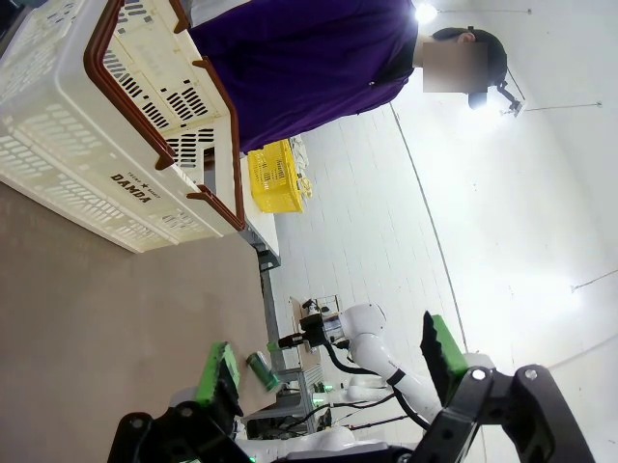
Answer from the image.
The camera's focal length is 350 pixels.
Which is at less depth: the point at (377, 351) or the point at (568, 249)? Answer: The point at (377, 351)
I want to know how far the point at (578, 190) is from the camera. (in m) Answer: 3.71 metres
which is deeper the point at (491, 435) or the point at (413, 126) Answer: The point at (413, 126)
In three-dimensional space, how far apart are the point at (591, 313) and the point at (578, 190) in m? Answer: 1.63 metres
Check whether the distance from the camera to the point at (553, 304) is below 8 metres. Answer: Yep
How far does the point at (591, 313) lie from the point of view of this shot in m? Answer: 3.33 metres
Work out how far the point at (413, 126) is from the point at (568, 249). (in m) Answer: 2.67 metres
